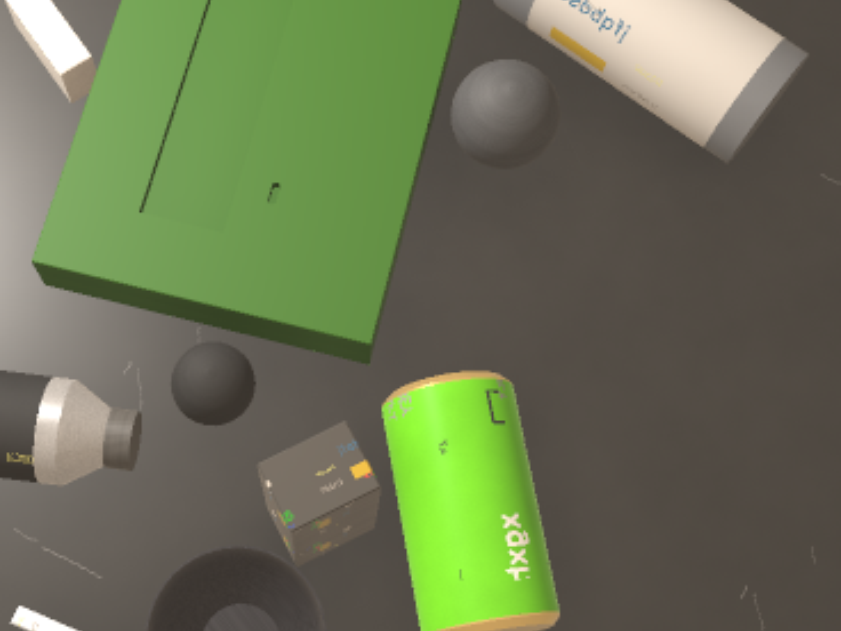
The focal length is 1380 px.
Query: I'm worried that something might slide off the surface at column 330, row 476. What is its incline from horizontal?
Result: 0 degrees
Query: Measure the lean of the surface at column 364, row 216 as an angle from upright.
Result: 90 degrees
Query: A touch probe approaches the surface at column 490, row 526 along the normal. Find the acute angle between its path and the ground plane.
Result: 82 degrees
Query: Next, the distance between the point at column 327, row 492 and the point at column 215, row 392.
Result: 105 mm
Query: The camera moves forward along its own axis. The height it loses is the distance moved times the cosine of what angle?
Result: 19 degrees
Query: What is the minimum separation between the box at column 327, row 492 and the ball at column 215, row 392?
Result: 44 mm
